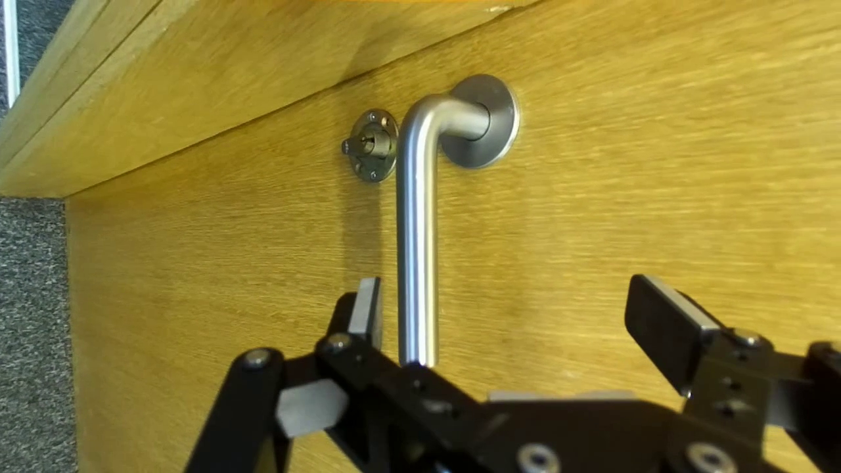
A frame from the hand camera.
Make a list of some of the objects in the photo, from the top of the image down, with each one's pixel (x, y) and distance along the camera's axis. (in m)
- silver metal door handle: [475, 125]; 0.232 m
- wooden door: [696, 146]; 0.181 m
- metal door lock: [370, 148]; 0.288 m

